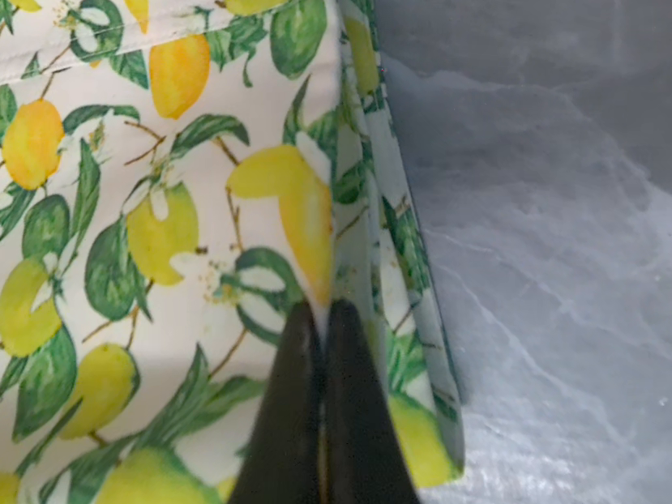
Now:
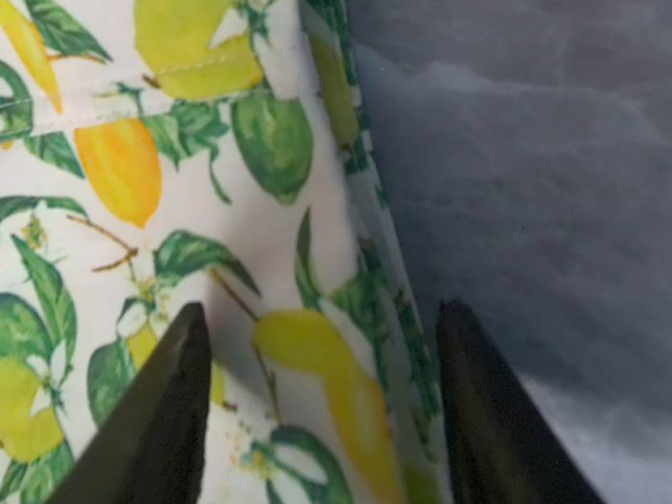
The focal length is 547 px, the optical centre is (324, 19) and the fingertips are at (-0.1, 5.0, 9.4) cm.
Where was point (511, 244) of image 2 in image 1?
[490, 194]
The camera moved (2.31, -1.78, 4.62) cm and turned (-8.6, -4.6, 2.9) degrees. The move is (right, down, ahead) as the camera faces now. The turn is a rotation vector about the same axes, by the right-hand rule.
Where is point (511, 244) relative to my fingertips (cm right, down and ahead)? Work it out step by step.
In image 1: (490, 194)
Lens distortion: small
With the camera's turn undone = (490, 194) rotated by (8.6, 4.6, -2.9) degrees = (539, 101)
Disparity in y = 101 - 244 = -143 px
Pixels from centre = 101 - 19 = 82 px
Depth = (focal length × move down - pixels from centre × move ahead) / disparity = (547 × (-1.78) - 82 × 4.62) / (-143) = (-973.66 - 378.84) / (-143) = -1352.5 / (-143) = 9.5 cm
Right of the camera ≈ 3.2 cm
Down from the camera ≈ 3.7 cm
Offset = (right, down, depth) - fingertips = (3.2, 3.7, 9.5) - (-0.1, 5.0, 9.4) = (3.3, -1.3, 0.1) cm
If I closed now, would that point be between the fingertips? maybe
